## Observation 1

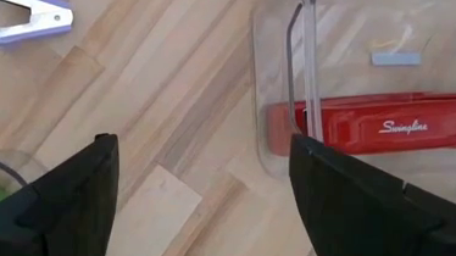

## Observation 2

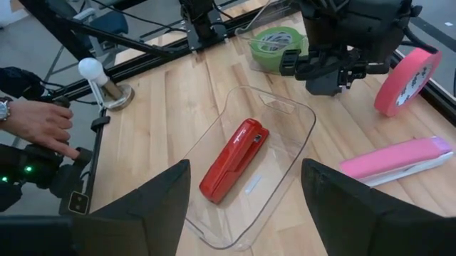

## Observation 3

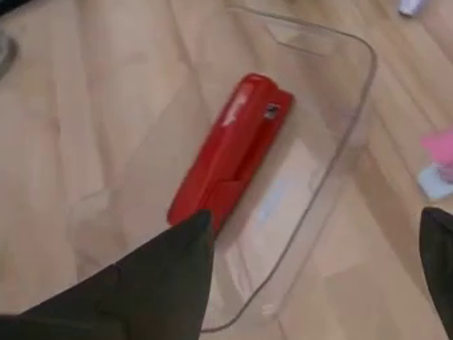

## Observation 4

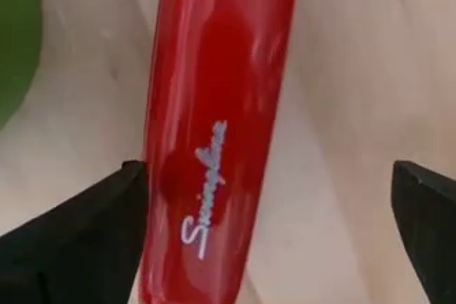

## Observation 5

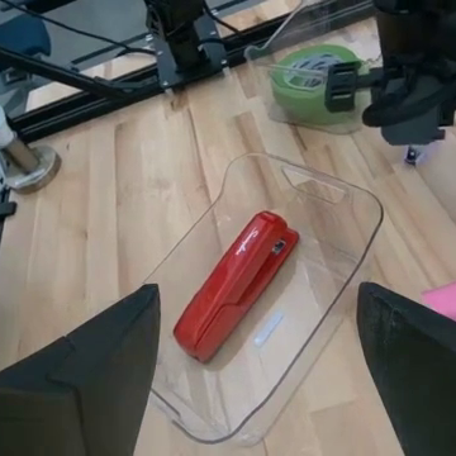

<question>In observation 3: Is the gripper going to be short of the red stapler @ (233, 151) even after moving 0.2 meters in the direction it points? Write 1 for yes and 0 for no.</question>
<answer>1</answer>
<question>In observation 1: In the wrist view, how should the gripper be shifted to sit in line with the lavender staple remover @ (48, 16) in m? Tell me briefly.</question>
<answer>0.092 meters left and 0.010 meters up, roughly.</answer>
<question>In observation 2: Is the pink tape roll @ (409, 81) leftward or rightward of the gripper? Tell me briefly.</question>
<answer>Right, I think.</answer>
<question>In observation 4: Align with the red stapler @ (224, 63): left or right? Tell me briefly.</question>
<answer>Looks like left.</answer>
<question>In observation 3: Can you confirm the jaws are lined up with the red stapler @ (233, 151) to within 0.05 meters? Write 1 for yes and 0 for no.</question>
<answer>0</answer>
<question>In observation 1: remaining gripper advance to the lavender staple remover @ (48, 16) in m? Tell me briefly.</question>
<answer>It's 0.162 meters.</answer>
